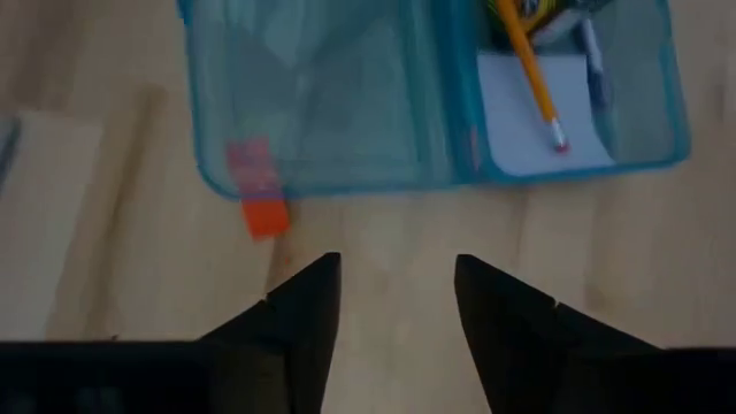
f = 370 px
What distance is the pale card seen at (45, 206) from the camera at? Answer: 17.3 cm
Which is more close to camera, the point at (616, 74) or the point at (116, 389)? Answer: The point at (116, 389)
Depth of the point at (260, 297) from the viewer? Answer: 18.8 cm
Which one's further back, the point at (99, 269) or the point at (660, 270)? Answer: The point at (660, 270)
